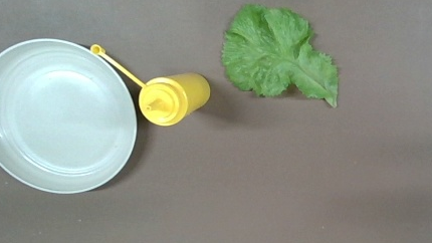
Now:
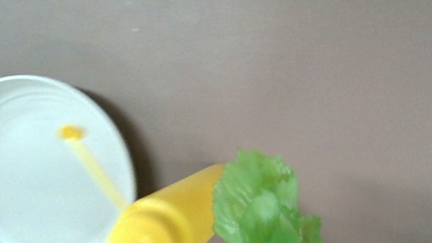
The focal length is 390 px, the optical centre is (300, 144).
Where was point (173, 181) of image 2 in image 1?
hidden
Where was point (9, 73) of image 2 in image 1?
[12, 44]
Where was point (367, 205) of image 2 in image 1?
[289, 76]
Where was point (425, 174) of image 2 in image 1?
[320, 47]
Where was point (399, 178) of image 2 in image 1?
[305, 53]
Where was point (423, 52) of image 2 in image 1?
out of view
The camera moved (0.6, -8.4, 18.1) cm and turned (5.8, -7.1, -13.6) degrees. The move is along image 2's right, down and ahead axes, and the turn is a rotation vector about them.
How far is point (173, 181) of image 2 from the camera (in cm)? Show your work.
Match in image 1: hidden, so can't triangulate
Depth by eye: about 35.7 cm
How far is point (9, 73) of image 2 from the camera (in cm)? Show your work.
Match in image 1: (12, 44)
Lens distortion: too large to triangulate
Depth by eye: about 36.6 cm
